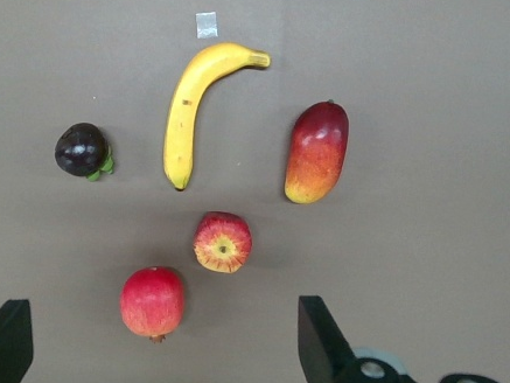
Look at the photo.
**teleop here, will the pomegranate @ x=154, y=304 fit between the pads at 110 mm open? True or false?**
True

